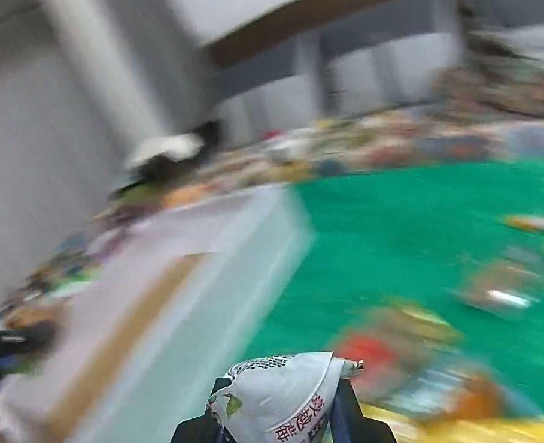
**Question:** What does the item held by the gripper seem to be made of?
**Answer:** Thin plastic packaging

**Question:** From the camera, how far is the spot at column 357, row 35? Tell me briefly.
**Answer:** 1.32 m.

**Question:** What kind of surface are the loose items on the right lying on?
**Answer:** A flat green surface

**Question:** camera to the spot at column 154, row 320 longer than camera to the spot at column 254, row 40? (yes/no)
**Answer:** no

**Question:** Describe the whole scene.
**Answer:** A dark gripper holds a white packet with red writing at the bottom of the view. Behind it are a green surface with several blurry colourful items and a large white open box or bin on the left. More mixed items are piled in the background, and most of the photo is blurred.

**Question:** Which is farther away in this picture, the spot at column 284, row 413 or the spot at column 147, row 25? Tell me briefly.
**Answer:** Probably the spot at column 147, row 25.

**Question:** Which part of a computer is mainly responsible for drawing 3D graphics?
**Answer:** The graphics processor (GPU)

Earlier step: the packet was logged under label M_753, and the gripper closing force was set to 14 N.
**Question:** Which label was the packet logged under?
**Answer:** The packet was logged under label M_753.

